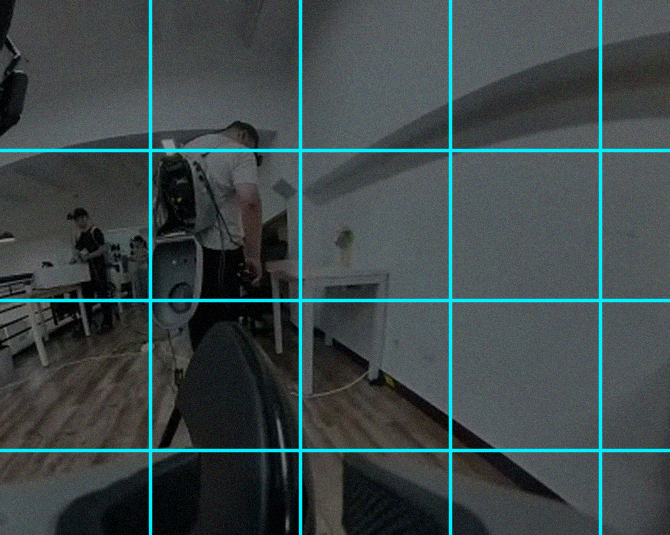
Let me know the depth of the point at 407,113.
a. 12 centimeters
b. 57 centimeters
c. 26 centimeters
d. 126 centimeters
d
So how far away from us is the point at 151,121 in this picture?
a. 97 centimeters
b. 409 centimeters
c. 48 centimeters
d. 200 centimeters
d
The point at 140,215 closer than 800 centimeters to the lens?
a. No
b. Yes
b
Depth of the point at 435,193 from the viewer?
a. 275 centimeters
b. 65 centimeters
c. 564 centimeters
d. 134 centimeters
d
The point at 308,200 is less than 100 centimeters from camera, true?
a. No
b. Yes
a
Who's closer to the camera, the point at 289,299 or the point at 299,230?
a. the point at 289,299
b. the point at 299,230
b
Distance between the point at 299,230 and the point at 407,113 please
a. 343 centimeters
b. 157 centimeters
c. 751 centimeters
b
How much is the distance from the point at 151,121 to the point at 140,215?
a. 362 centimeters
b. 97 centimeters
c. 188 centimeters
a
